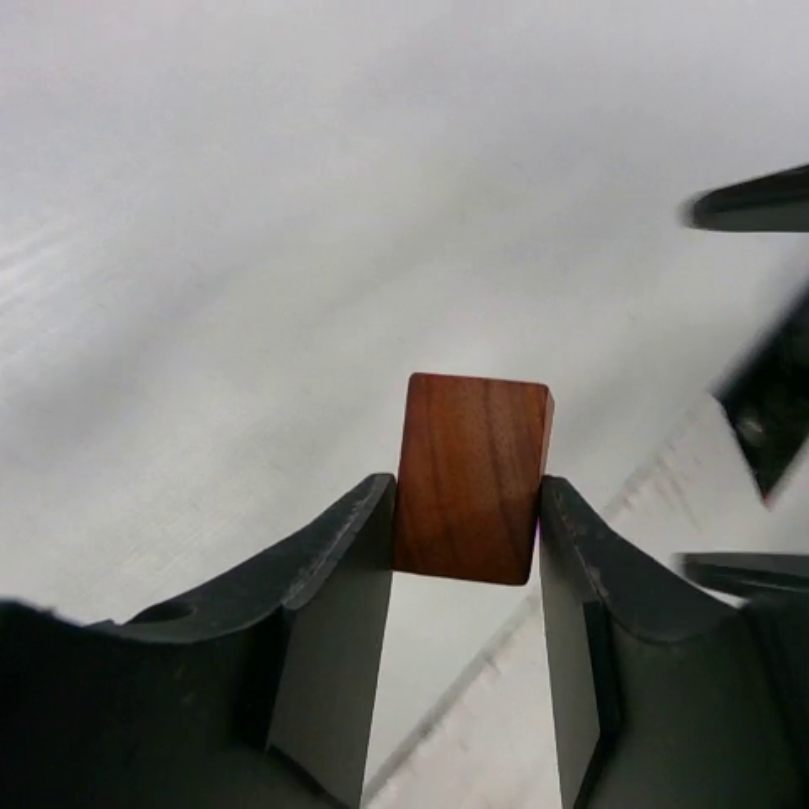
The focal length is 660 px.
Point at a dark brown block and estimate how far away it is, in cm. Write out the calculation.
Location: (474, 442)
Edges: (460, 579), (482, 380)
Apparent span = √((482 - 460)² + (579 - 380)²) = 200 px
Actual span ≈ 4.1 cm
Distance = focal length × actual span / apparent span = 660 × 4.1 / 200 = 13.5 cm
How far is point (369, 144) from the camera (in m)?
0.319
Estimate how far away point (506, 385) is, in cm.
13.4
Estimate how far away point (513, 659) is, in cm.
38.5
